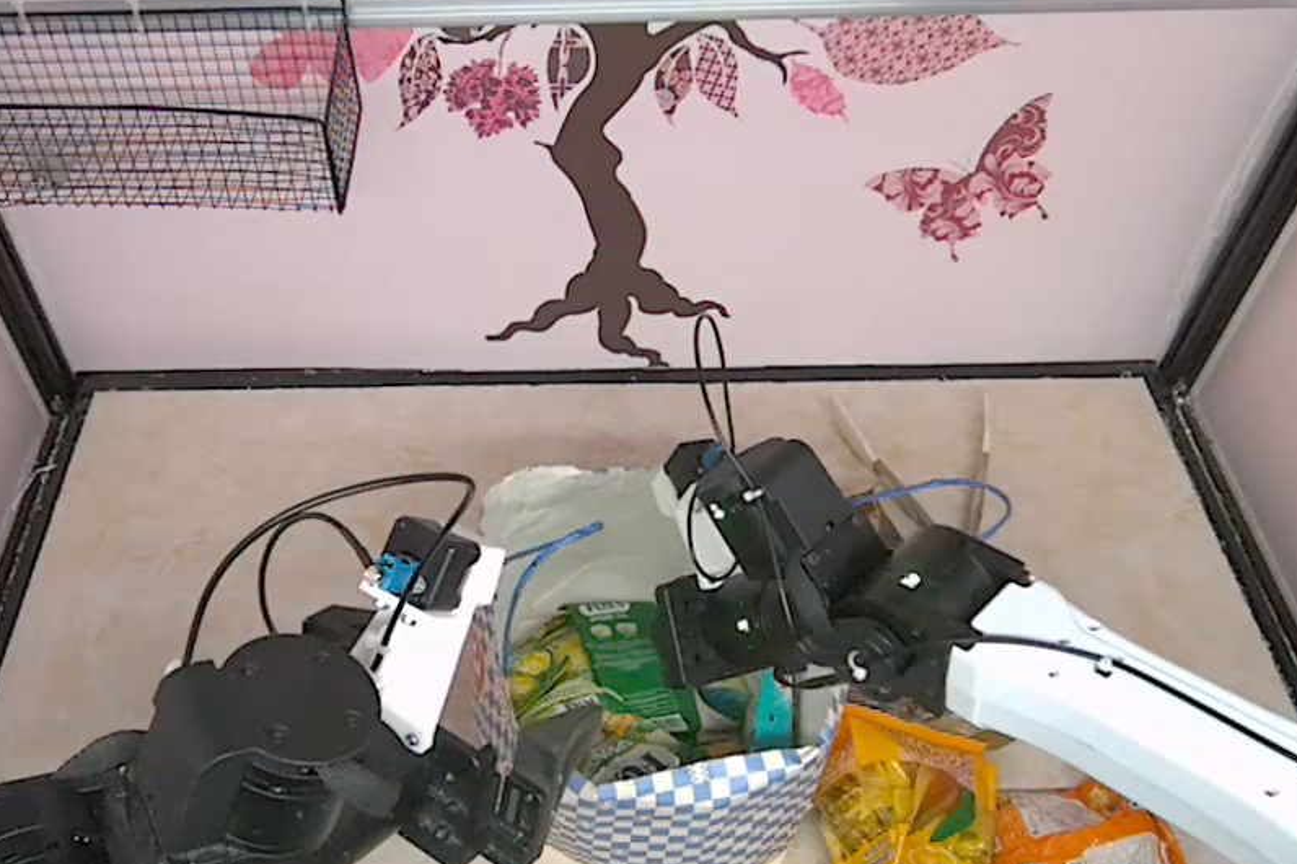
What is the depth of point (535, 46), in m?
1.00
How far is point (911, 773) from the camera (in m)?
0.85
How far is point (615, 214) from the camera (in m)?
1.14
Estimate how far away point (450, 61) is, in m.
1.01
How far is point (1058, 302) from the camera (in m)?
1.23
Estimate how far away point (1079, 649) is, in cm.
52.8
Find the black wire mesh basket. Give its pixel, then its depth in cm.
(124, 70), 95.7 cm
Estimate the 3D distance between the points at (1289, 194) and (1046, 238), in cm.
20.8
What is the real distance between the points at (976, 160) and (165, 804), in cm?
97.4
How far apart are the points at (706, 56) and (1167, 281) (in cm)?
56.9
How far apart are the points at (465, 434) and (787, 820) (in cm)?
56.2
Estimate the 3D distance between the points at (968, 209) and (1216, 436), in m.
0.37
